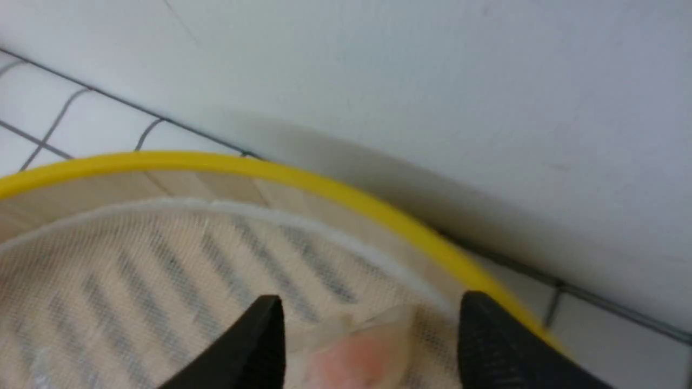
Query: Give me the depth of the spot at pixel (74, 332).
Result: About 20.5 cm.
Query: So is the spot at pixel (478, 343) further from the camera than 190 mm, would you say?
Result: Nope.
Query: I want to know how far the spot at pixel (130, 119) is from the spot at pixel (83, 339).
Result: Straight line: 10.7 cm.
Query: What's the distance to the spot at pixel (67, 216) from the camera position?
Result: I'd say 22.3 cm.
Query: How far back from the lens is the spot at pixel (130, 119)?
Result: About 24.6 cm from the camera.
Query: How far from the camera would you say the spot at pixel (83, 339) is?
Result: Its depth is about 20.4 cm.
